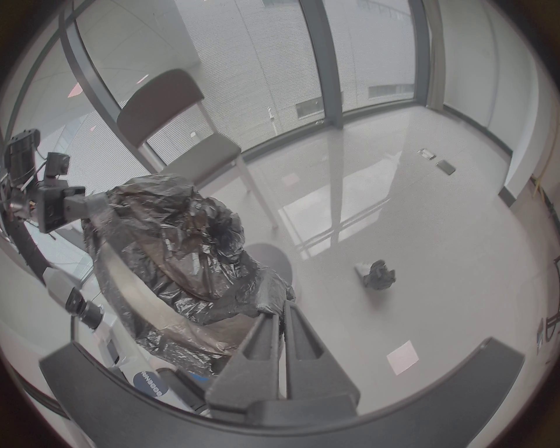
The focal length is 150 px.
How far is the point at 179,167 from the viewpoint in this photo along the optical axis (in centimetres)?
49.1

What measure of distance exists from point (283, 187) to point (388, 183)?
0.616 m

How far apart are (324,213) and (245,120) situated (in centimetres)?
93.1

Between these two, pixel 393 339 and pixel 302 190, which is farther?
pixel 302 190

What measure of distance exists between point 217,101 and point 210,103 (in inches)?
1.87

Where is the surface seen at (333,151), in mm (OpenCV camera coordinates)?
(386, -527, 987)

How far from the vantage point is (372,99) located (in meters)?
1.123

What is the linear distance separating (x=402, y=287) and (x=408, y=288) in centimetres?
2.5

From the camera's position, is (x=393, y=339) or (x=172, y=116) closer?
(x=393, y=339)

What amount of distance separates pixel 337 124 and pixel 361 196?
0.826 m

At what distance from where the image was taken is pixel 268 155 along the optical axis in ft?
3.863

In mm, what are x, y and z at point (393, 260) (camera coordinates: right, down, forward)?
(459, 146, 512)

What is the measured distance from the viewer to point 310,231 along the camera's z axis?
699 millimetres

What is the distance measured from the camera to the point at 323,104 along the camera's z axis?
108.1 cm

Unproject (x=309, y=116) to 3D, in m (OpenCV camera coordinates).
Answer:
(0.258, -0.948, 1.140)

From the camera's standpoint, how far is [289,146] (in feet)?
3.842

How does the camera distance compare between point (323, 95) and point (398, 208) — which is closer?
point (398, 208)

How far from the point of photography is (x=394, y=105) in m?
1.131

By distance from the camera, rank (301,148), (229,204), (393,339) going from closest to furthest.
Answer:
(393,339), (229,204), (301,148)

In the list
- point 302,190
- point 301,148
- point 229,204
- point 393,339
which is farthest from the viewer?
point 301,148

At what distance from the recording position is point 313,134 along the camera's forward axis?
3.890ft

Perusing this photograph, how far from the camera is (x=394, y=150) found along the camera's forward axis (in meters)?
0.835

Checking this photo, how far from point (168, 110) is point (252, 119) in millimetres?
715
